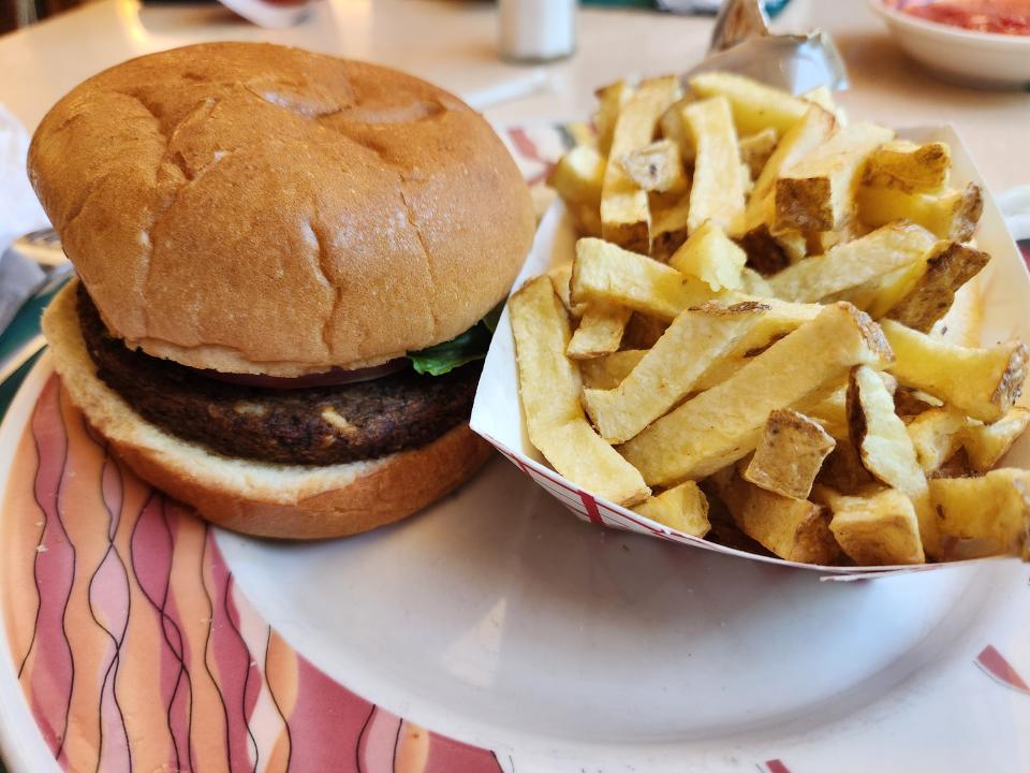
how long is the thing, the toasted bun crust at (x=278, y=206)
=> Approximately 0.110m.
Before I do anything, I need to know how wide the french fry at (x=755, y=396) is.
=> 0.010m, roughly.
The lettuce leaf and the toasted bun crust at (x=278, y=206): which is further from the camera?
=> The lettuce leaf sits farther back.
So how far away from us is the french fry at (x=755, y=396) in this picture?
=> Estimated at 0.202m.
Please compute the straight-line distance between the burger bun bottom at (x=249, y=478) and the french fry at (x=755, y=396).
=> I get 0.114m.
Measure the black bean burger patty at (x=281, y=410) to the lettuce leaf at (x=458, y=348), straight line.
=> Close to 0.045m.
